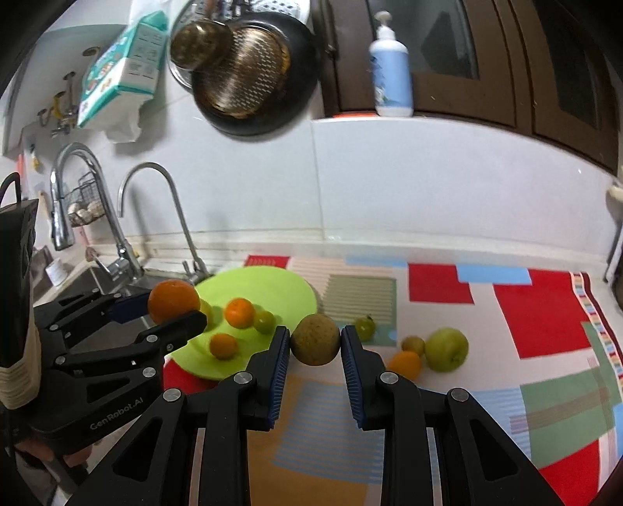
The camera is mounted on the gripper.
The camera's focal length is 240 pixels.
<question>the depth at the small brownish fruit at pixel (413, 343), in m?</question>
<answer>0.234</answer>
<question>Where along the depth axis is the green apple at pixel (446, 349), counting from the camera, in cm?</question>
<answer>20.0</answer>
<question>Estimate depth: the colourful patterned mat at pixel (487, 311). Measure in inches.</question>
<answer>10.9</answer>
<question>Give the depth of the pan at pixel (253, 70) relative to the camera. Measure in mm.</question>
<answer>243</answer>
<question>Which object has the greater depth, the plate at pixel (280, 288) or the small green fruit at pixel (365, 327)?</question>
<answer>plate</answer>
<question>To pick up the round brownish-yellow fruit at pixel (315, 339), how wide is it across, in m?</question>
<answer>0.025</answer>
